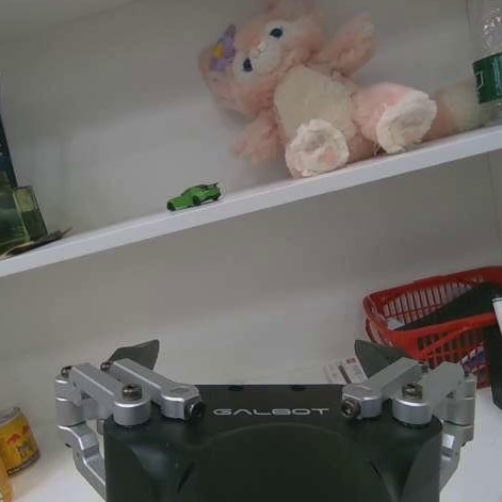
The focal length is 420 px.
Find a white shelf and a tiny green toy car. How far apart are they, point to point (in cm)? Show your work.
White shelf: pixel (245, 204), depth ~ 46.8 cm
Tiny green toy car: pixel (194, 196), depth ~ 52.3 cm
Gap across the image ~ 6.4 cm
Depth gap = 52.3 - 46.8 = 5.5 cm
Straight-line distance = sqrt(gap across the image**2 + depth gap**2) = sqrt(6.4**2 + 5.5**2) = 8.4 cm
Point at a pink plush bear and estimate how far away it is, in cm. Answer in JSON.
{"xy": [314, 80], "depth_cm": 55.8}
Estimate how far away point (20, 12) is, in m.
0.58
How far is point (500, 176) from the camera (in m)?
0.65
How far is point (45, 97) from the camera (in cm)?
68.2
